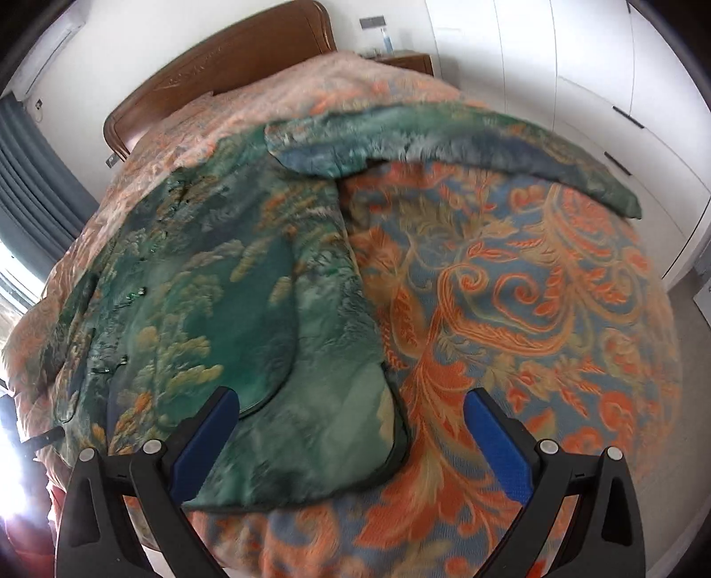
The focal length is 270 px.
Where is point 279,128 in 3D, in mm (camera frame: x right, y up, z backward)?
(-115, 294, -368)

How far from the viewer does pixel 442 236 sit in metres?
0.199

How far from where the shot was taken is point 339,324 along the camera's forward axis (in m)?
0.143

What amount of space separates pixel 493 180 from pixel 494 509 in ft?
0.786

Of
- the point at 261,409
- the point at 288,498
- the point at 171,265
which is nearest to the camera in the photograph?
the point at 288,498

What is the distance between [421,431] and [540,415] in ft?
0.205

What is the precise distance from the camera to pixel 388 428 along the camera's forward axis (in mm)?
99

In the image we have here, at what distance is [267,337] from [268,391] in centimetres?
3.6

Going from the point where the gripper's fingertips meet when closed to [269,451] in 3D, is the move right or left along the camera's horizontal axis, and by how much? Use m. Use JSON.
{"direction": "left", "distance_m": 0.037}

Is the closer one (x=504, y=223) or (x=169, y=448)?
(x=169, y=448)

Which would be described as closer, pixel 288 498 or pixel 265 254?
pixel 288 498

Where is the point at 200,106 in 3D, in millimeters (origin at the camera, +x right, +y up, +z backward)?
(-889, 1197, -1118)

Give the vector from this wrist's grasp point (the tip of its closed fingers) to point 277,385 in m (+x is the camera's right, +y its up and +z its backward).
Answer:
(-0.038, -0.003, -0.002)

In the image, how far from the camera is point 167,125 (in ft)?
3.573

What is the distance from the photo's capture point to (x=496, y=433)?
3.08 inches

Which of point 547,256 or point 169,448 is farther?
point 547,256

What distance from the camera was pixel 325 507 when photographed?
0.359 ft

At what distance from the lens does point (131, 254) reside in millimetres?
335

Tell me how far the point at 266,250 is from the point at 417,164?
16.5 cm

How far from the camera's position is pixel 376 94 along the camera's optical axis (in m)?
0.376

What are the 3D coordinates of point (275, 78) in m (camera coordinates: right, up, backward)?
(-0.391, 1.208, -1.021)

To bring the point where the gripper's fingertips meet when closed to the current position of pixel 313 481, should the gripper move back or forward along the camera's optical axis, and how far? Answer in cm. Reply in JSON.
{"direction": "back", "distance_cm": 3.7}

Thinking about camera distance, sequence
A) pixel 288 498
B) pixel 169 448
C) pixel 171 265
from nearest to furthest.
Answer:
pixel 169 448 → pixel 288 498 → pixel 171 265

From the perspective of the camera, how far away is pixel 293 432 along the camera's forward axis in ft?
0.362

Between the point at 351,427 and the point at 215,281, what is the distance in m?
0.162

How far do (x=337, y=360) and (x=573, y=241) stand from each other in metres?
0.188

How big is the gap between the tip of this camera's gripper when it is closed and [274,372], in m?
0.042
